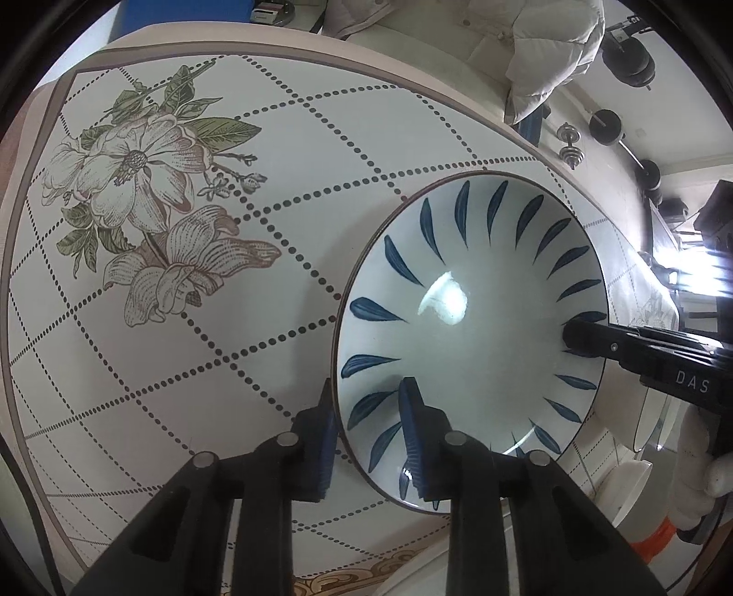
depth reading for the point at (x=436, y=171) ... 13.2 cm
the point at (x=474, y=285) distance from viewpoint ... 13.6 cm
range to the point at (x=389, y=95) ... 12.2 cm
range to the point at (x=393, y=109) ... 12.3 cm
depth at the point at (x=463, y=277) ... 13.3 cm
